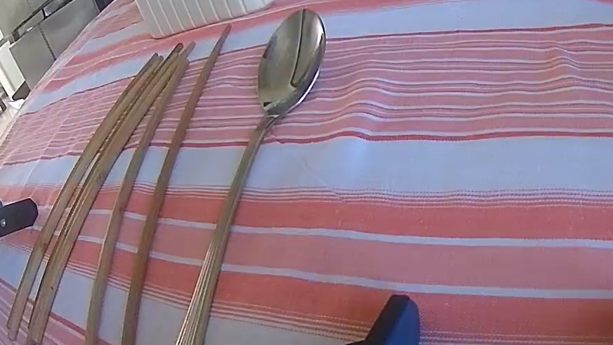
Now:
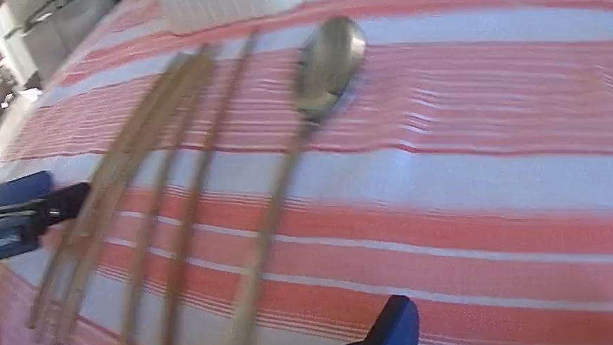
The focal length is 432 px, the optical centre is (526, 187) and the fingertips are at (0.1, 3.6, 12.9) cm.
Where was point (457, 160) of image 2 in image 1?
[413, 146]
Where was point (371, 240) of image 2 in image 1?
[325, 228]
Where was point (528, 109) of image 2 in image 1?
[487, 93]
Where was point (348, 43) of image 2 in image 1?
[311, 35]
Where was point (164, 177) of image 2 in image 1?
[133, 174]
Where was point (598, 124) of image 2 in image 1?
[560, 106]
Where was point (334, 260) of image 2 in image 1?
[289, 249]
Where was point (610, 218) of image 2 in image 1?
[572, 200]
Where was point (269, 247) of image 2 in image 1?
[226, 238]
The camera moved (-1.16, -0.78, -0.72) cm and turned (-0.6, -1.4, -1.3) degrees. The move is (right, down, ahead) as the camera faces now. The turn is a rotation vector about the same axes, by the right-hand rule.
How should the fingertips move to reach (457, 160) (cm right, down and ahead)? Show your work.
Same point in image 1: (413, 146)
Lens distortion: small
With the camera's turn undone = (413, 146) rotated by (0.6, 1.4, 1.3) degrees = (425, 139)
Disparity in x = 425 − 457 = -32 px
Pixels from centre = 425 − 526 = -101 px
Depth = (focal length × move right − pixels from centre × move ahead) / disparity = (432 × (-1.16) − (-101) × (-0.72)) / (-32) = (-501.12 − 72.72) / (-32) = -573.84 / (-32) = 17.9 cm
Right of the camera = (x − centre x) × depth / focal length = (457 − 526) × 17.9 / 432 = -2.9 cm
Down from the camera = (y − centre y) × depth / focal length = (160 − 187) × 17.9 / 432 = -1.1 cm
From the fingertips = (right, down, depth) − fingertips = (-2.9, -1.1, 17.9) − (0.1, 3.6, 12.9) = (-3.0, -4.7, 5.0) cm
Is that point where the fingertips would close? no
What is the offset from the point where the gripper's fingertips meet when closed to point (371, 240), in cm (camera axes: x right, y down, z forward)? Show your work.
Same point in image 1: (325, 228)
Lens distortion: too large to triangulate
Depth by eye ≈ 15.0 cm
Right of the camera ≈ -5.7 cm
Down from the camera ≈ 1.9 cm
From the fingertips = (right, down, depth) − fingertips = (-5.7, 1.9, 15.0) − (0.1, 3.6, 12.9) = (-5.8, -1.7, 2.1) cm
Is that point where the fingertips would close? no
